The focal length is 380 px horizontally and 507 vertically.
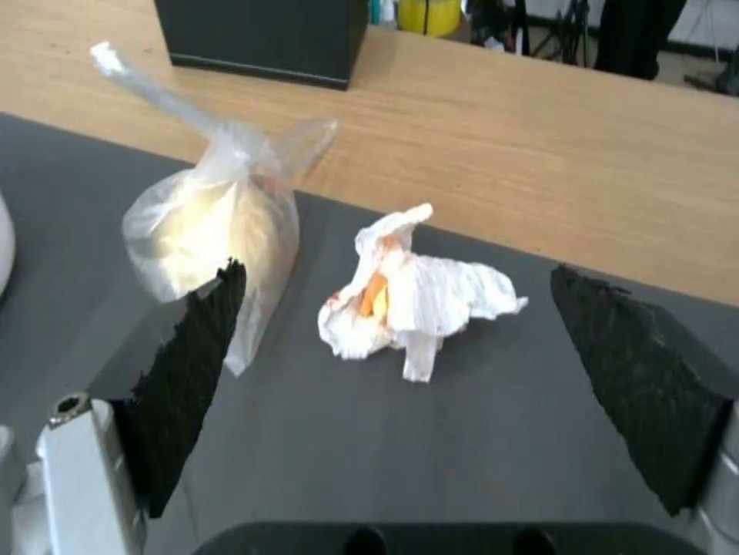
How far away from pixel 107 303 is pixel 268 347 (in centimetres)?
10.6

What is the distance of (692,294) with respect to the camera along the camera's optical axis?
0.26m

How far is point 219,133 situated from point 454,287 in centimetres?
14.4

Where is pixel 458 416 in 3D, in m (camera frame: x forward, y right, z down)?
(0.208, 0.050, 0.058)

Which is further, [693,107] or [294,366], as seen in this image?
[693,107]

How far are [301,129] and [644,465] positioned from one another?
1.008ft

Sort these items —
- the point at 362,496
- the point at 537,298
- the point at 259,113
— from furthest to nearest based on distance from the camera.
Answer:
the point at 259,113, the point at 537,298, the point at 362,496

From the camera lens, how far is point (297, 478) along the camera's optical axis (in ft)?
0.61

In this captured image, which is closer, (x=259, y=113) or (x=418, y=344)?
(x=418, y=344)

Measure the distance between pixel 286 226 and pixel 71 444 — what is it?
191 millimetres

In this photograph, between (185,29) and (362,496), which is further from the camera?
(185,29)

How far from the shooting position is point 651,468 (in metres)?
0.08

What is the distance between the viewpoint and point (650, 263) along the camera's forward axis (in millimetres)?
278

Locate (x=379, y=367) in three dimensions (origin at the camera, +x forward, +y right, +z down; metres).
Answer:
(0.219, 0.006, 0.039)

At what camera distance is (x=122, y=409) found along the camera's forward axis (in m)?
0.07

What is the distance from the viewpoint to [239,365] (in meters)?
0.21

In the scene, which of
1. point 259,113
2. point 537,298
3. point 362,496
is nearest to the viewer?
point 362,496

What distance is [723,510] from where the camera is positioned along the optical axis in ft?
0.23

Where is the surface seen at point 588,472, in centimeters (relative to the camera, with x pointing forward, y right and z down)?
(19.7, 11.8, 7.8)

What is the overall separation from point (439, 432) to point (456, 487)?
23 mm

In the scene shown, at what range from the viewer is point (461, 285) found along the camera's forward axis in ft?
0.69

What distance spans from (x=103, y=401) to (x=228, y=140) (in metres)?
0.16

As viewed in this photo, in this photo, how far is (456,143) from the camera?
34.3 centimetres
